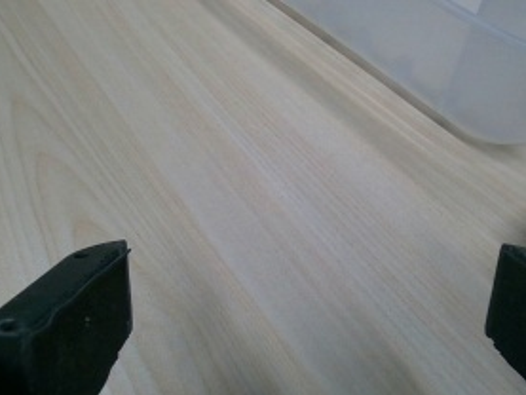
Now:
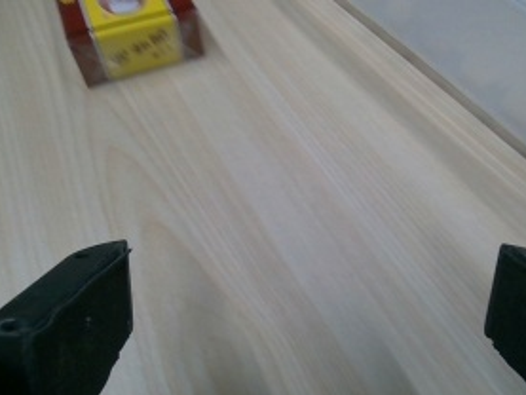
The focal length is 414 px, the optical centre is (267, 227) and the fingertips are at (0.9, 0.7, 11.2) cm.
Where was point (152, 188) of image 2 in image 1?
[82, 188]
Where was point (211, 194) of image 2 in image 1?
[140, 189]
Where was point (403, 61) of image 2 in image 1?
[322, 44]
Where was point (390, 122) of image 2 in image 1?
[311, 103]
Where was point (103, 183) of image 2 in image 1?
[33, 188]
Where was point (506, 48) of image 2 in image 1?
[405, 22]
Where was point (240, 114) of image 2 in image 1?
[165, 109]
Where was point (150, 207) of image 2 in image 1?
[81, 207]
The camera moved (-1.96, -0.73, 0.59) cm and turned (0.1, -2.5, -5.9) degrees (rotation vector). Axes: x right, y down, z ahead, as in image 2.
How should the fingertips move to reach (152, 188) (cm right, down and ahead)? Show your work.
Match in image 1: (82, 188)
Lens distortion: small
Without the rotation = (82, 188) rotated by (-0.1, 2.5, 5.9) degrees = (108, 172)
Disparity in x = 108 - 152 = -44 px
Pixels from centre = 108 - 267 = -159 px
Depth = (focal length * move right - pixels from centre * move ahead) / disparity = (414 * (-1.96) - (-159) * 0.59) / (-44) = (-811.44 - (-93.81)) / (-44) = -717.63 / (-44) = 16.3 cm
Right of the camera = (x - centre x) * depth / focal length = (152 - 267) * 16.3 / 414 = -4.5 cm
Down from the camera = (y - centre y) * depth / focal length = (188 - 227) * 16.3 / 414 = -1.5 cm
From the fingertips = (right, down, depth) - fingertips = (-4.5, -1.5, 16.3) - (0.9, 0.7, 11.2) = (-5.4, -2.2, 5.1) cm
Is that point where the fingertips would close? no
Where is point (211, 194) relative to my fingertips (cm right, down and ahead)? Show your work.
Match in image 1: (140, 189)
Lens distortion: small
Without the rotation = (140, 189) rotated by (-0.1, 2.5, 5.9) degrees = (164, 178)
Disparity in x = 164 - 211 = -47 px
Pixels from centre = 164 - 267 = -103 px
Depth = (focal length * move right - pixels from centre * move ahead) / disparity = (414 * (-1.96) - (-103) * 0.59) / (-47) = (-811.44 - (-60.77)) / (-47) = -750.67 / (-47) = 16.0 cm
Right of the camera = (x - centre x) * depth / focal length = (211 - 267) * 16.0 / 414 = -2.2 cm
Down from the camera = (y - centre y) * depth / focal length = (194 - 227) * 16.0 / 414 = -1.3 cm
From the fingertips = (right, down, depth) - fingertips = (-2.2, -1.3, 16.0) - (0.9, 0.7, 11.2) = (-3.1, -2.0, 4.8) cm
Is that point where the fingertips would close? no
